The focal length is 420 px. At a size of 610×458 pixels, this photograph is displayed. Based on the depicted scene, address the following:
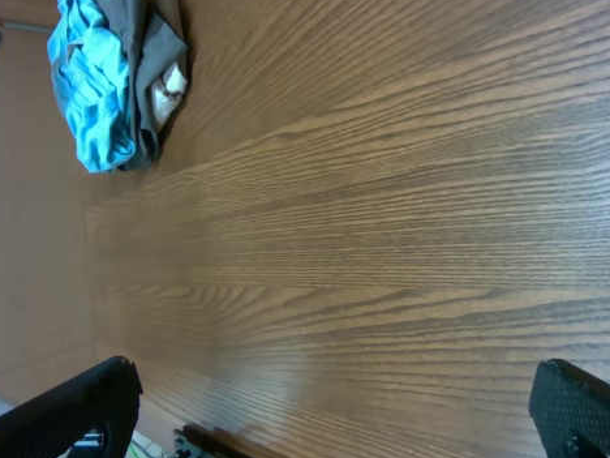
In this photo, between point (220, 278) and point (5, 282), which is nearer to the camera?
point (220, 278)

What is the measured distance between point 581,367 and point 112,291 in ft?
2.638

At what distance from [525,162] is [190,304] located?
480 millimetres

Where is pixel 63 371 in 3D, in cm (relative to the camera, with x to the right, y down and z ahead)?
(-49.1, 29.0, 89.6)

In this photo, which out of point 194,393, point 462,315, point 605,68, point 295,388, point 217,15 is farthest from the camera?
point 194,393

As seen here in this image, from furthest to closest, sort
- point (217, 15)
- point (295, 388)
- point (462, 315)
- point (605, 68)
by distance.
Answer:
point (217, 15)
point (295, 388)
point (462, 315)
point (605, 68)

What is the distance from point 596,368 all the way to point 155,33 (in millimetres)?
569

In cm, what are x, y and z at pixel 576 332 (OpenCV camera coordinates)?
(16.2, 6.1, 23.9)

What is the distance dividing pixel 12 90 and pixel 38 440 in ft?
3.294

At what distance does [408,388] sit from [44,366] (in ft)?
2.697

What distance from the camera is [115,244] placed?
2.691 ft

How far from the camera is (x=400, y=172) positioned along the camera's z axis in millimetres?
328

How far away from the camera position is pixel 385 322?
348mm

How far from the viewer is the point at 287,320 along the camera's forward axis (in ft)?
1.455

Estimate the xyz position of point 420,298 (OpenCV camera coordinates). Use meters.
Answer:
(0.089, 0.053, 0.320)

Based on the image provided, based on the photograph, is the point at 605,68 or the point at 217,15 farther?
the point at 217,15

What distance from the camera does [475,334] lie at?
288mm

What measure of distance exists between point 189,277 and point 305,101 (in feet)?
1.038

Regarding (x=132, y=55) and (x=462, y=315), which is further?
(x=132, y=55)

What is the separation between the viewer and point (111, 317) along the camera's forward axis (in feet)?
2.799

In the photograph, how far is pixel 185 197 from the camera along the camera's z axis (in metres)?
0.597

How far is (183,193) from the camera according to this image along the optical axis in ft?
1.978

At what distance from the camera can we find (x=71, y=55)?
63.8 cm
